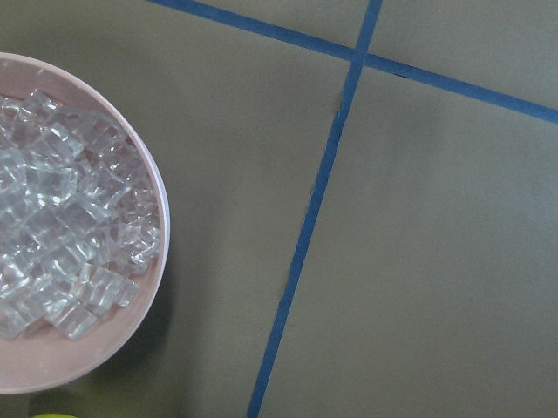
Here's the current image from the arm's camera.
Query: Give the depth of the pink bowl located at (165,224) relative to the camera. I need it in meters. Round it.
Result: roughly 0.23 m
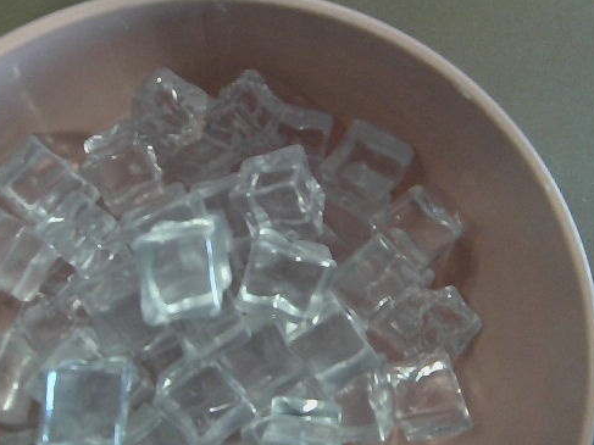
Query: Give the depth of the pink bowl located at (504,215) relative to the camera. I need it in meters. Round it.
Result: roughly 0.17 m
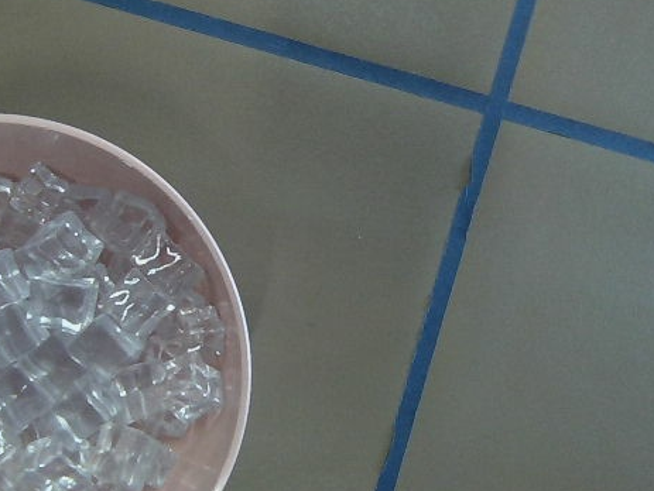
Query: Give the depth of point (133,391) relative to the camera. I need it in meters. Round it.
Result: roughly 0.29 m
